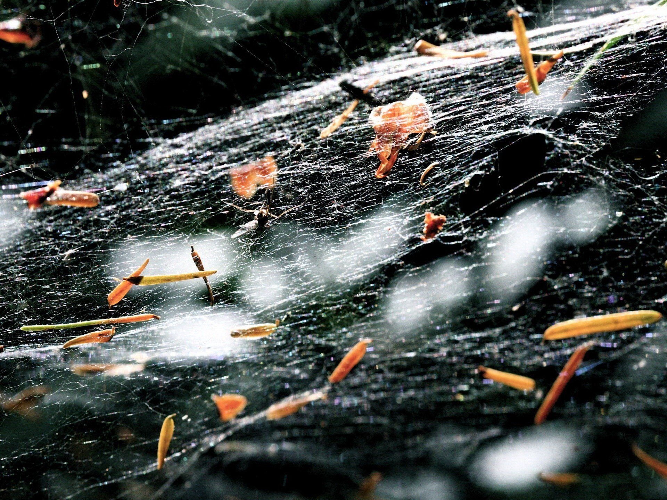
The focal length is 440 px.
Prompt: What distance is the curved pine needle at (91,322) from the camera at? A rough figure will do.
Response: 52 millimeters

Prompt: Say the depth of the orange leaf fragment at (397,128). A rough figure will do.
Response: 57 millimeters

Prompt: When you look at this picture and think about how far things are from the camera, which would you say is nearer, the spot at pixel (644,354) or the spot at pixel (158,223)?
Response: the spot at pixel (644,354)

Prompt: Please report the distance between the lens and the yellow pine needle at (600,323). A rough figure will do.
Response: 42 millimeters

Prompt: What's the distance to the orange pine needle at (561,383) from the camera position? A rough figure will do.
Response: 41 millimeters

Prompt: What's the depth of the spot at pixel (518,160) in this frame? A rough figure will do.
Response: 51 millimeters

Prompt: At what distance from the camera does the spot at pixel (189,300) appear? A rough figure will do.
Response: 53 millimeters

